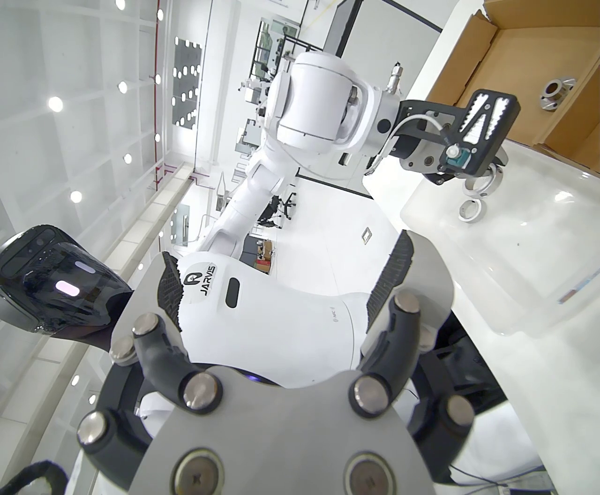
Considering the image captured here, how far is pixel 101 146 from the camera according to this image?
12.918 ft

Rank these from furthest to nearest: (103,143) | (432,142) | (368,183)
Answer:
(103,143) > (368,183) > (432,142)

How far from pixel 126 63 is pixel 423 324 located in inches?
232.95

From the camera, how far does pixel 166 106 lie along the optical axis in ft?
16.80

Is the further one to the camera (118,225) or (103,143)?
(118,225)

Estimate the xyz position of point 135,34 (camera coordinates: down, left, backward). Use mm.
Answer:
(-3828, 2811, -3927)

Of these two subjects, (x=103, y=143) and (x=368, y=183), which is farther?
(x=103, y=143)

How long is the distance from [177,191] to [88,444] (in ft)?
20.73

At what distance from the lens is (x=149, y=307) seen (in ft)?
0.29

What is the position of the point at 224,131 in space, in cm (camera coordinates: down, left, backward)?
(-251.9, 147.8, -523.9)

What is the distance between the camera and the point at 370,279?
74.04 inches

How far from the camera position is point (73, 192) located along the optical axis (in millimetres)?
3595

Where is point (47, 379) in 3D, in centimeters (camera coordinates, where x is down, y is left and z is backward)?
(197.2, 335.3, -293.1)

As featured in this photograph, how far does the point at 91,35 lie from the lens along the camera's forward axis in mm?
3148

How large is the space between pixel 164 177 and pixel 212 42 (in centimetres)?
325.0

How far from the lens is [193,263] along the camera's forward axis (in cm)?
46.5

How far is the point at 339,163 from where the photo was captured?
1044mm

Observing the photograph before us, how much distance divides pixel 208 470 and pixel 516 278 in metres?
0.47

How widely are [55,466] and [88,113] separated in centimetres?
534.8

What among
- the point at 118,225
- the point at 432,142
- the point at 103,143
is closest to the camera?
the point at 432,142

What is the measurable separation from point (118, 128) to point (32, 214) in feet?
7.07

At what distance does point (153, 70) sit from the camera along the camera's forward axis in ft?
15.30
